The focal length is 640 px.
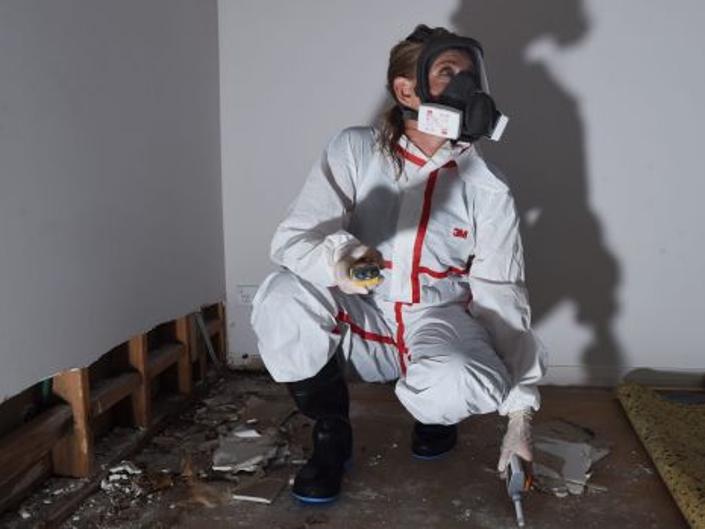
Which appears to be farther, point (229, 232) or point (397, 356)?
point (229, 232)

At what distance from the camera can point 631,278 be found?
7.14 feet

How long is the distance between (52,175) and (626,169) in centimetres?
171

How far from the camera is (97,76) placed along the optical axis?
5.16 feet

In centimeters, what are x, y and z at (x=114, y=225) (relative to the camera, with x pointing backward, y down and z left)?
(-166, -10, 61)

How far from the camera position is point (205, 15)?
7.01 ft

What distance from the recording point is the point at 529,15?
6.82 ft

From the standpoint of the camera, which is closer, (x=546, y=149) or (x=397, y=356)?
(x=397, y=356)

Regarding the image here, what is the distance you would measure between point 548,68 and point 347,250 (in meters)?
1.19

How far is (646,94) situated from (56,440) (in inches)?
77.9

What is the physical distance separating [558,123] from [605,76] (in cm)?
21

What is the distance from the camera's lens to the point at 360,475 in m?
1.63

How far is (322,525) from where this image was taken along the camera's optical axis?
1406mm

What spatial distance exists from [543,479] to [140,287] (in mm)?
1183

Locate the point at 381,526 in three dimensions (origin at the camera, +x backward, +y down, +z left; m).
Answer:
(-1.40, 0.57, -0.06)

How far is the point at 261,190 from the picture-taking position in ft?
7.54

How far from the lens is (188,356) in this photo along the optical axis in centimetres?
211

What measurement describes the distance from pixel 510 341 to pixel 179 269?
3.47 ft

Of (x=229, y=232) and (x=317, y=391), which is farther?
(x=229, y=232)

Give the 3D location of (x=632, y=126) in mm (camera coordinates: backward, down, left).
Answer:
(-2085, -453, -921)

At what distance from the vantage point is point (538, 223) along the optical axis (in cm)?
219
